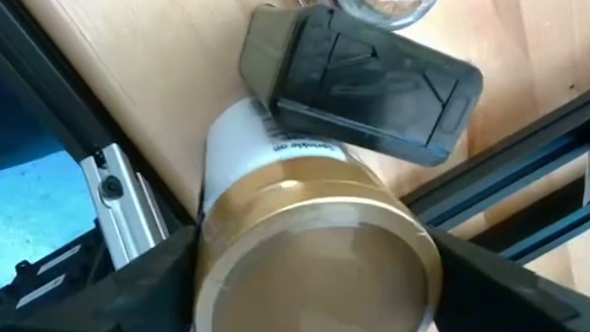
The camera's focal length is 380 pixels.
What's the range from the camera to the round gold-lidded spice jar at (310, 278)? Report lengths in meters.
0.083 meters
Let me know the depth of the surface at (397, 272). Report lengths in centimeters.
8.7 centimeters
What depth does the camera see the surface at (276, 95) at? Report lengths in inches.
3.9 inches
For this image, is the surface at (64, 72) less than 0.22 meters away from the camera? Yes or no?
Yes
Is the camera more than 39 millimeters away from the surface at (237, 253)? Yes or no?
Yes
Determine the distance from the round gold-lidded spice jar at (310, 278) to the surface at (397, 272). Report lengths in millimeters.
20 millimeters
